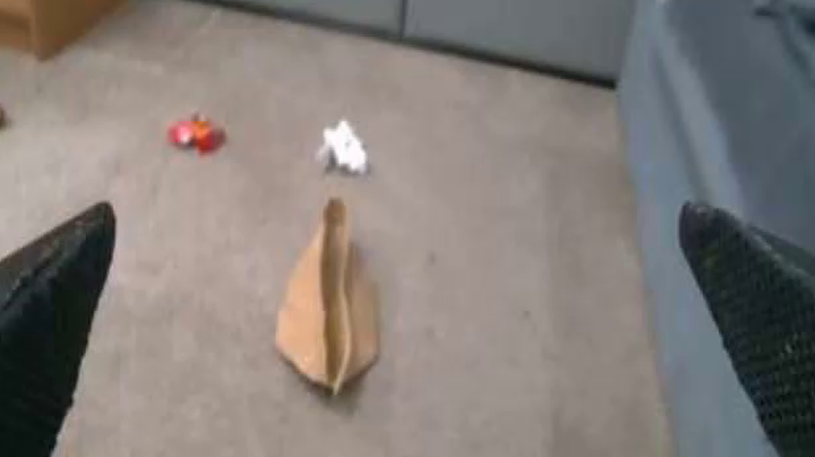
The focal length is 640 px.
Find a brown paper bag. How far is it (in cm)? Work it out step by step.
Position in the image: (327, 319)
Edges: (327, 204), (327, 386)
Apparent size = 386 − 204 = 182 px
Physical size ≈ 18.5 cm
Distance from the camera = focal length × physical size ÷ apparent size = 640 × 18.5 ÷ 182 = 65.1 cm
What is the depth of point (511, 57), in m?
1.180
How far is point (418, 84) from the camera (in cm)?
108.9
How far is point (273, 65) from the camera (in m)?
1.110
